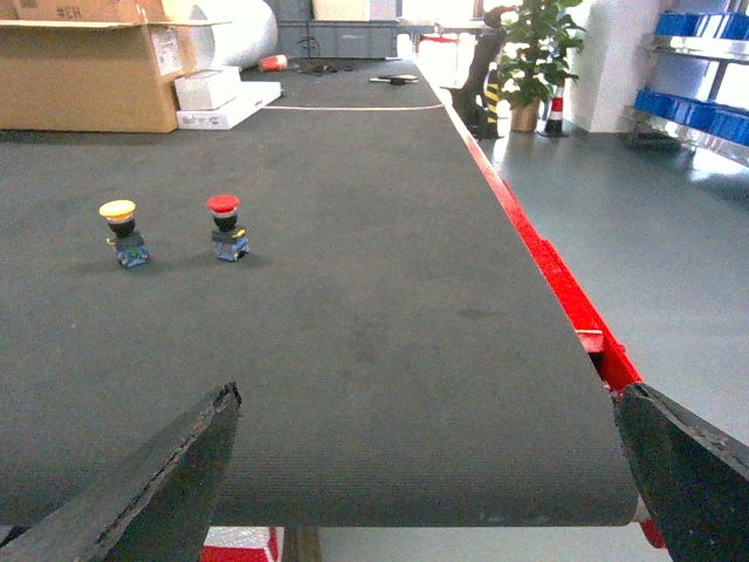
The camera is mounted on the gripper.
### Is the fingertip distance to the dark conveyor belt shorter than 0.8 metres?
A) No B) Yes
B)

